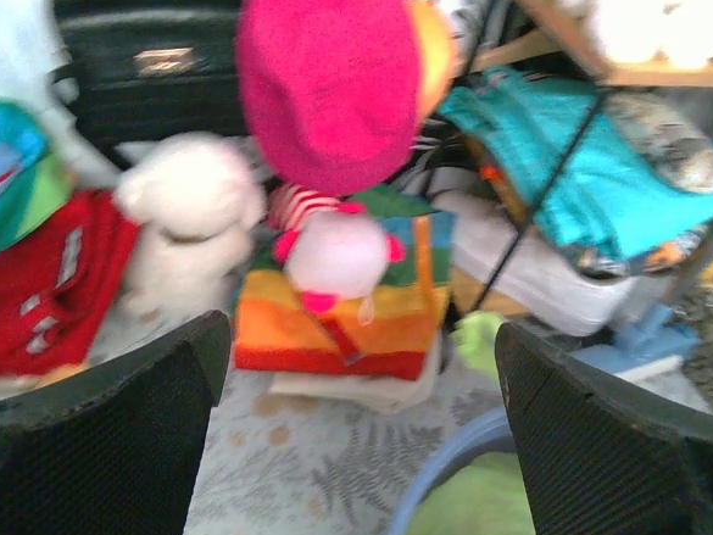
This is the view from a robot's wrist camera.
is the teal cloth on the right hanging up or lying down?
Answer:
it's lying down, draped over a pile of other things.
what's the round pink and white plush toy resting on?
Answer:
it's resting on a folded, colorful striped fabric item.
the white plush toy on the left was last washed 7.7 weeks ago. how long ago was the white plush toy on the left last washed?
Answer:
it was last washed 7.7 weeks ago.
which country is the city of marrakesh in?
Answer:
marrakesh is in morocco.
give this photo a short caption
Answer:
gripper over plush toys and colorful fabrics
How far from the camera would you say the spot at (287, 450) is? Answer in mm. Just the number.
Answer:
498
